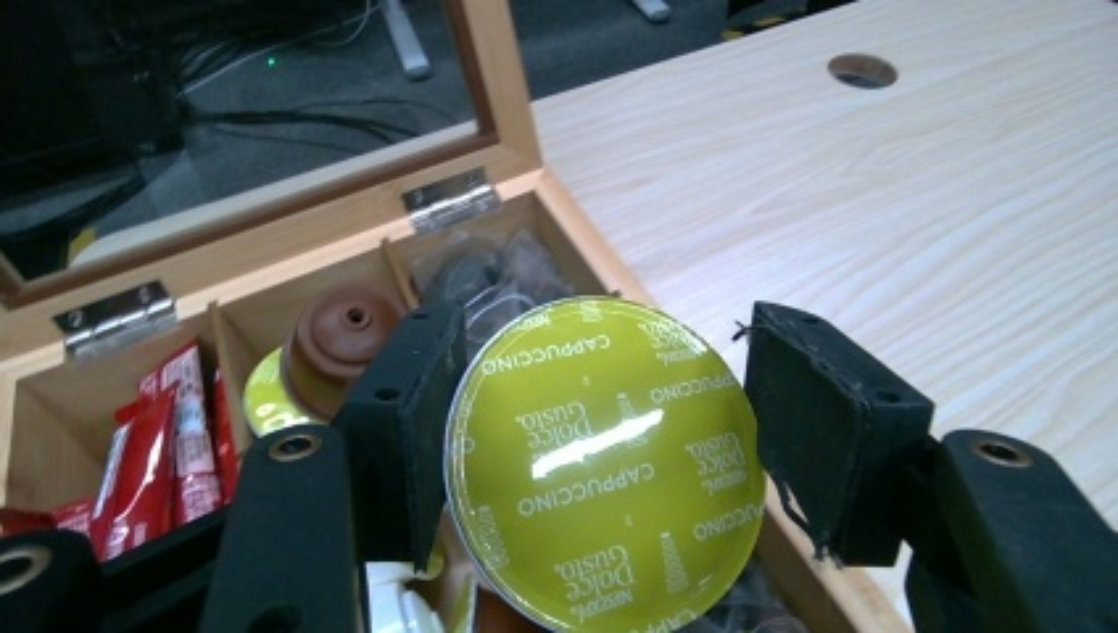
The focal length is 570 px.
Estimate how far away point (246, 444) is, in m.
0.192
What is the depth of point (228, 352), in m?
0.210
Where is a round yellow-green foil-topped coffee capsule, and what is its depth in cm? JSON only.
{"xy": [607, 481], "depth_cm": 7.7}
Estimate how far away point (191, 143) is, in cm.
153.0
